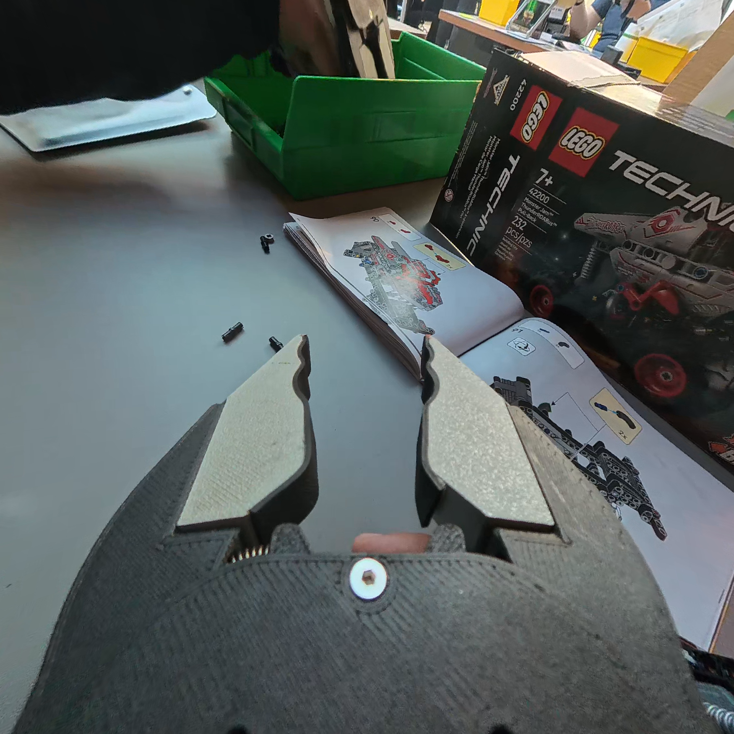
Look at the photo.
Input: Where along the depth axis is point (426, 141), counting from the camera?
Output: 35.6 cm
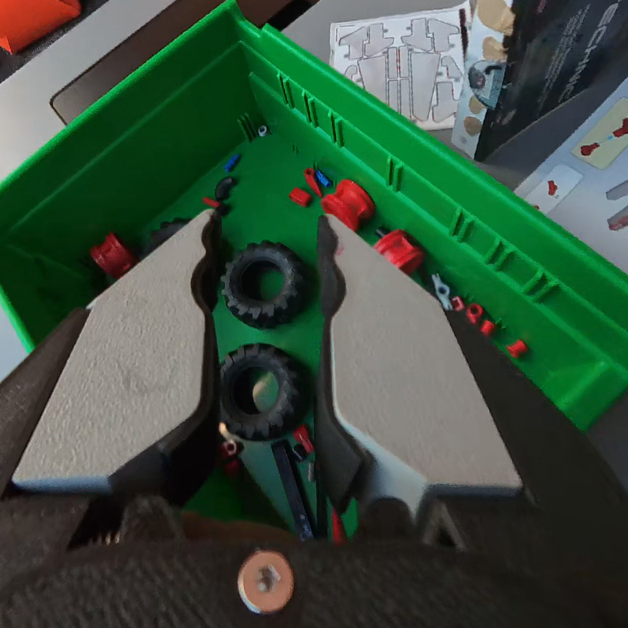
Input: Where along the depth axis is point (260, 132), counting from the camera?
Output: 34.3 cm
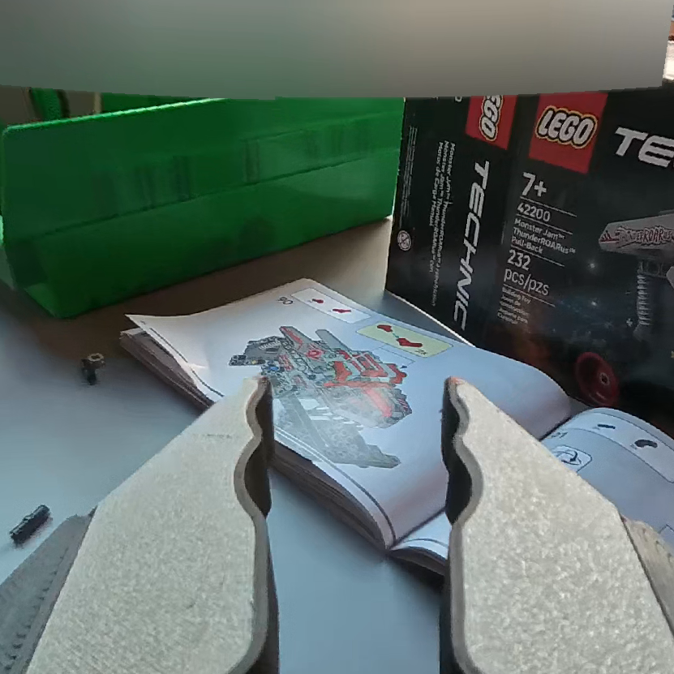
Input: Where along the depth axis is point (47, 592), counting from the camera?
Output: 7.8 cm
